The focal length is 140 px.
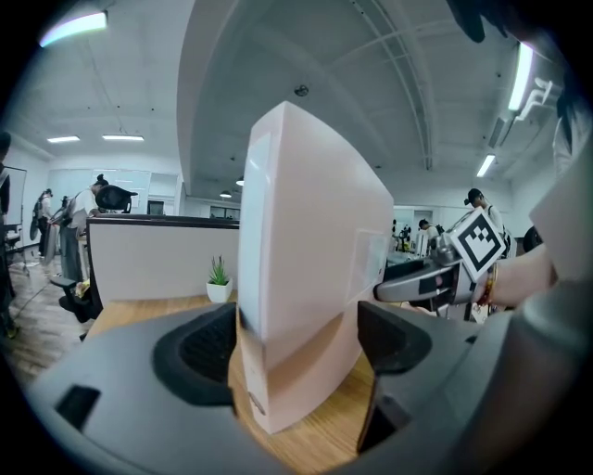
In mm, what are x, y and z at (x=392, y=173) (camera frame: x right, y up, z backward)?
(3382, 2176, -4189)

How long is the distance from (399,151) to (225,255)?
494.5 centimetres

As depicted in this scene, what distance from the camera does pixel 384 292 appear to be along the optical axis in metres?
0.14

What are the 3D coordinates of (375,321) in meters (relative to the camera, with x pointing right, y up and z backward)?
(0.050, -0.055, -0.074)

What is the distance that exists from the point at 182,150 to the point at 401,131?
4632mm

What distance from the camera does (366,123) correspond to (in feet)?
8.33

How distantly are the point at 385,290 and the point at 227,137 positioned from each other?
4.36 m

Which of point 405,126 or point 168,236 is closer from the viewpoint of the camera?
point 168,236

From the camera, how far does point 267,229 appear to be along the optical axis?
0.07 metres

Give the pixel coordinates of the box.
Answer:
(307, 278)

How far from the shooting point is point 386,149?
3.28m

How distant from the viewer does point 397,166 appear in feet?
12.90

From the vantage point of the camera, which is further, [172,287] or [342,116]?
[342,116]

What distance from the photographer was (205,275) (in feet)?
1.33

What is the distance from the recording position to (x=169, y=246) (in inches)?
12.98

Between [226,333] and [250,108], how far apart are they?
355.0cm

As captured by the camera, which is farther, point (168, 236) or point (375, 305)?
point (168, 236)

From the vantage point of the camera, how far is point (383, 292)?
0.14m
